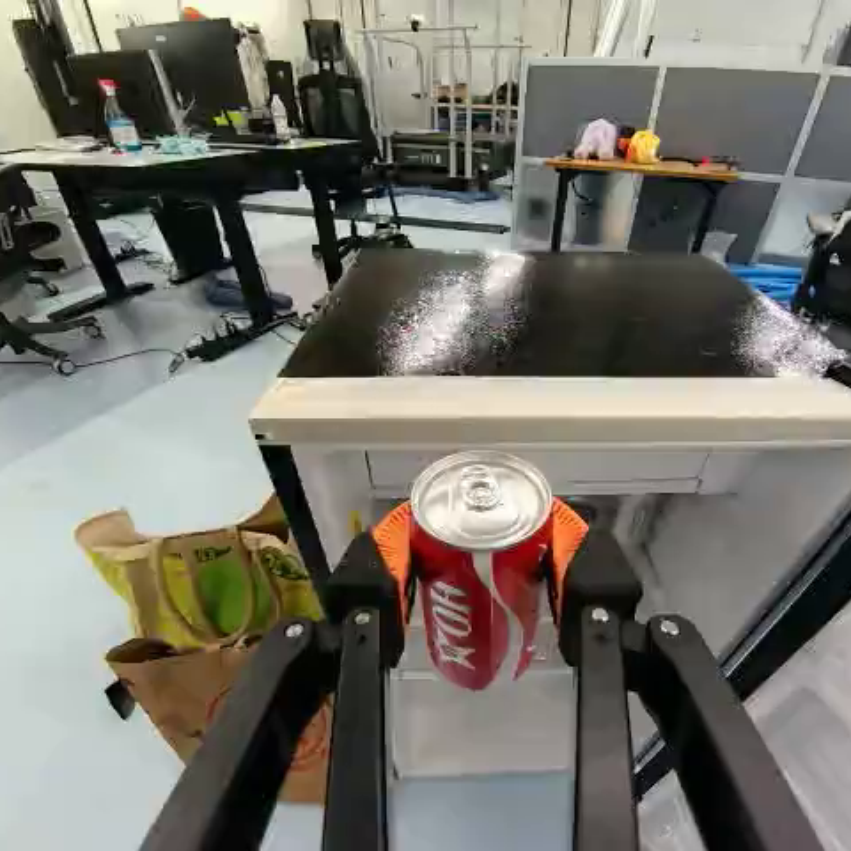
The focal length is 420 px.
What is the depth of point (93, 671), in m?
0.888
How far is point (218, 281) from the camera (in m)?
2.689
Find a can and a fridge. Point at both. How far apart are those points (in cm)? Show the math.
Can: at (483, 504), depth ≈ 17.3 cm
Fridge: at (802, 500), depth ≈ 35.1 cm
Difference in the image plane ≈ 26.9 cm
Depth difference = 35.1 - 17.3 = 17.8 cm
Straight-line distance = sqrt(difference in the image plane^2 + depth difference^2) = sqrt(26.9^2 + 17.8^2) = 32.3 cm
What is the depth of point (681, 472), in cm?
40.8
